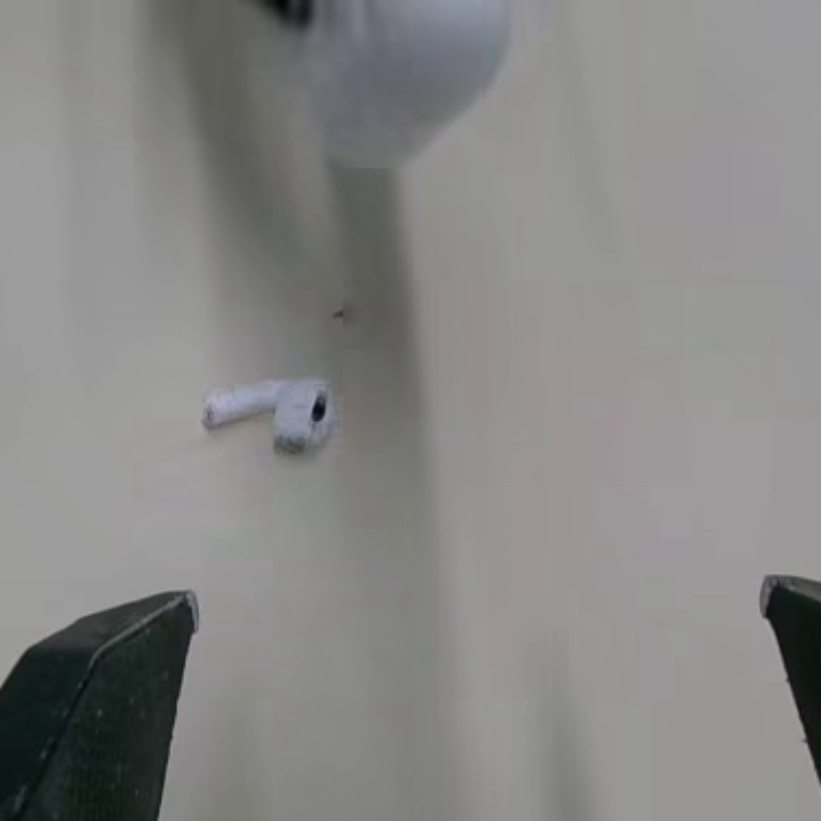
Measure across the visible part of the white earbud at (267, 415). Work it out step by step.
Actual size ≈ 3.2 cm
Edges: (204, 415), (332, 415)
Apparent size = 332 - 204 = 128 px
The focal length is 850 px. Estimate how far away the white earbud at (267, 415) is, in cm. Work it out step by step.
Depth = focal length × actual size / apparent size = 850 × 3.2 / 128 = 21.2 cm
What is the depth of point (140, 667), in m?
0.09
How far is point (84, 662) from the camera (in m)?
0.07
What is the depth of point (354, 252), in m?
0.23
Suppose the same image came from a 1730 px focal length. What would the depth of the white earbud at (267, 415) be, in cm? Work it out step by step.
Depth = focal length × actual size / apparent size = 1730 × 3.2 / 128 = 43.2 cm
